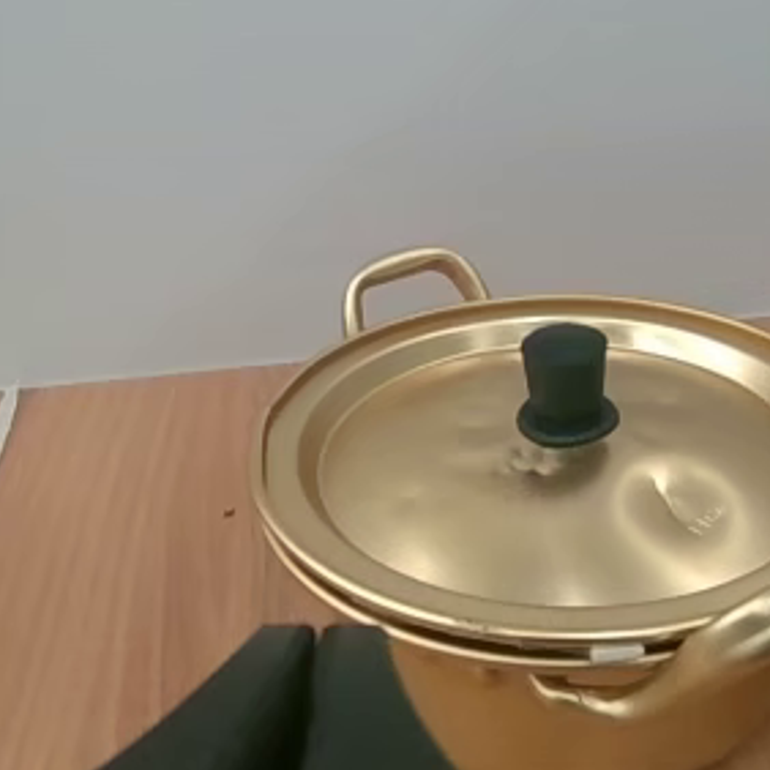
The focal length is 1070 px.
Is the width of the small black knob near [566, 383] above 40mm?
no
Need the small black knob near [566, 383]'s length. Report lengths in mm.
Roughly 32mm.
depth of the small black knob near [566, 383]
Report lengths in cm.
The small black knob near [566, 383] sits about 27.3cm away.
